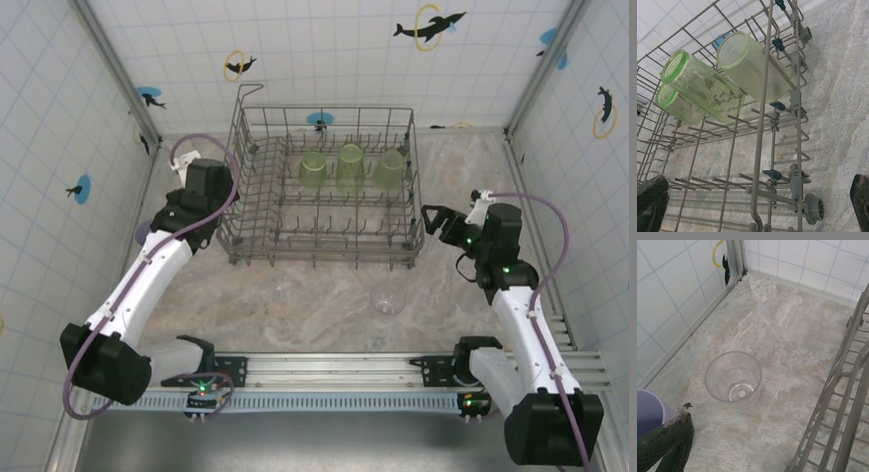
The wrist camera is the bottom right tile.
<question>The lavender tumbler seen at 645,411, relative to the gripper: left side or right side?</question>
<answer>left</answer>
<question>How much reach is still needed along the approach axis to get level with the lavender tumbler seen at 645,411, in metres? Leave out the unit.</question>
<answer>0.125</answer>
